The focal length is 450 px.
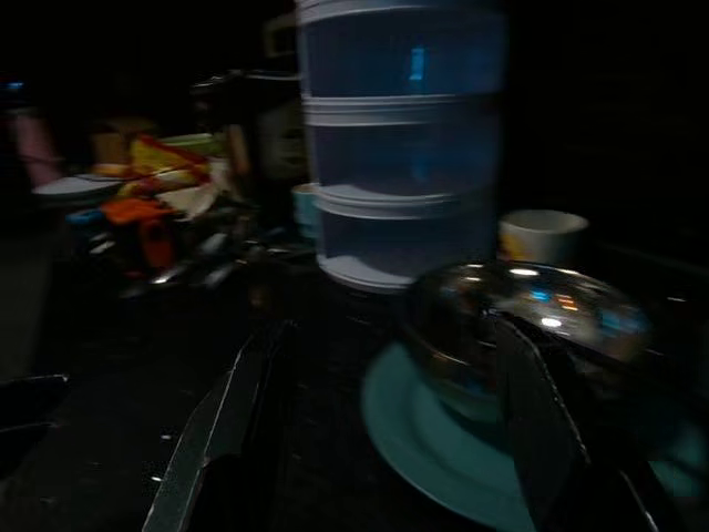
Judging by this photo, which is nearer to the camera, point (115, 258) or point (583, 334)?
point (583, 334)

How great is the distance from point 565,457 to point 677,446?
11.17 inches

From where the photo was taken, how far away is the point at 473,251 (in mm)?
572

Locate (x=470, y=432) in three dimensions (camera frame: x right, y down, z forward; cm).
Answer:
(7.8, 11.9, 30.5)

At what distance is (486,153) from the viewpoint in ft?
1.76

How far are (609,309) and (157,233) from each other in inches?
22.95

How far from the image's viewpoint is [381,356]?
0.38 metres

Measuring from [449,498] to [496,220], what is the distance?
39.8 cm

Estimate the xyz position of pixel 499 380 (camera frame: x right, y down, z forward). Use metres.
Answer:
(0.033, 0.028, 0.103)

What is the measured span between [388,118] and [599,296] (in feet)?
0.85

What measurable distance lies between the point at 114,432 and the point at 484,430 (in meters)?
0.27

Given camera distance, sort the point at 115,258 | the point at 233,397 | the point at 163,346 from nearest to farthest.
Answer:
the point at 233,397, the point at 163,346, the point at 115,258

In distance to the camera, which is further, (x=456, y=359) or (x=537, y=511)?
(x=456, y=359)

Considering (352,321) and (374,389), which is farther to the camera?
(352,321)

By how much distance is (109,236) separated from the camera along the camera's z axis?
0.64 metres

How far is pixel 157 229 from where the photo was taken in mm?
652

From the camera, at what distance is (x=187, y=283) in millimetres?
589

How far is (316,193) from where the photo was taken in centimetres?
54.8

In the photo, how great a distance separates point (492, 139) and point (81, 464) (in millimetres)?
507

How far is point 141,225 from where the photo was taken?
633 mm

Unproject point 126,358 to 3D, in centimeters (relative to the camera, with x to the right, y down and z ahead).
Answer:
(-22.1, 9.6, 42.7)

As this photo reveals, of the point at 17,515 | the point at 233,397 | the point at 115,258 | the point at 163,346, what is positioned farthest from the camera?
the point at 115,258

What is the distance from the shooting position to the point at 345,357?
16.14 inches
